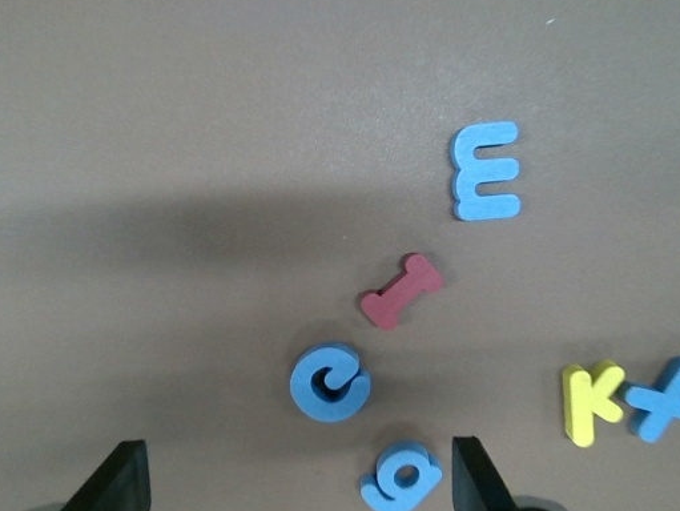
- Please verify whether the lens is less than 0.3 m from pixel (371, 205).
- yep
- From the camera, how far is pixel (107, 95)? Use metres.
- 0.197 m
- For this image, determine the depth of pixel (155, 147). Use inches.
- 7.9 in
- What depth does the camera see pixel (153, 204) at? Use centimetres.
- 20.4 cm
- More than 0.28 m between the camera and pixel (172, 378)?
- nope
